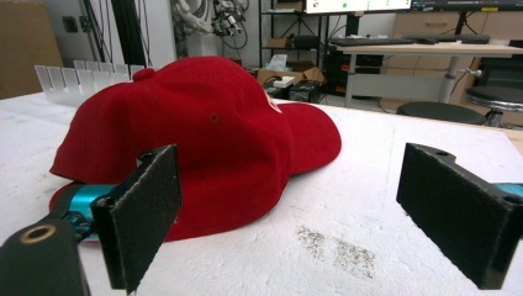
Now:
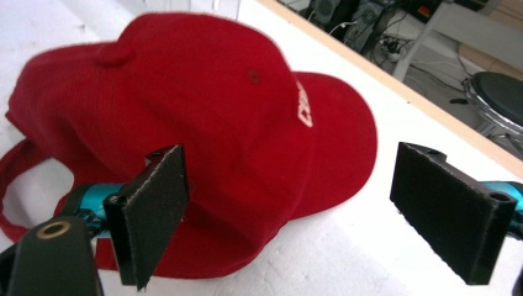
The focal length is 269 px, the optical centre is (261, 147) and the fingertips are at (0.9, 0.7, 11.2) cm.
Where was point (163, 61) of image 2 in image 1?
[175, 68]
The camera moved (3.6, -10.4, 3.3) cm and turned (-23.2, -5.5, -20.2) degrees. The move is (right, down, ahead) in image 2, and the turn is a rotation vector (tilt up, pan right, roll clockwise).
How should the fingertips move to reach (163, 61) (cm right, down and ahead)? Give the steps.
Match in image 1: (175, 68)
Lens distortion: small
Corrected for the turn = (175, 68) rotated by (23.2, 5.5, 20.2) degrees = (246, -99)
Parallax in y = -99 − 61 = -160 px
Pixels from centre = -99 − 147 = -246 px
Depth = (focal length × move down − pixels from centre × move ahead) / parallax = (269 × (-10.4) − (-246) × 3.3) / (-160) = (-2797.6 − (-811.8)) / (-160) = -1985.8 / (-160) = 12.4 cm
Right of the camera = (x − centre x) × depth / focal length = (163 − 261) × 12.4 / 269 = -4.5 cm
Down from the camera = (y − centre y) × depth / focal length = (61 − 147) × 12.4 / 269 = -4.0 cm
From the fingertips = (right, down, depth) − fingertips = (-4.5, -4.0, 12.4) − (0.9, 0.7, 11.2) = (-5.4, -4.7, 1.2) cm
Would the fingertips close on that exact spot? no
